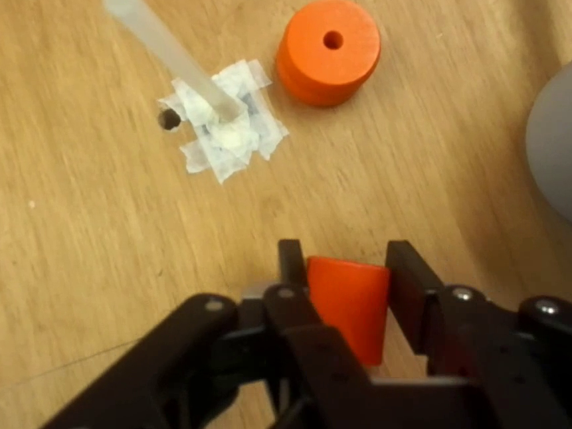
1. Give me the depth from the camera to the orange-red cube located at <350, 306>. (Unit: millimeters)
roughly 160 millimeters
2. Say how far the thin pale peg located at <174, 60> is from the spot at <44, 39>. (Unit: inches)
roughly 3.9 inches
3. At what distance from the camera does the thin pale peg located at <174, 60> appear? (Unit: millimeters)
roughly 132 millimeters
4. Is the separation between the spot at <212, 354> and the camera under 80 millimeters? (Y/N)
N
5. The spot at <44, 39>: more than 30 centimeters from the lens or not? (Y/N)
N
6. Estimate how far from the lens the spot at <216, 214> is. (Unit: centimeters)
roughly 19.3 centimeters
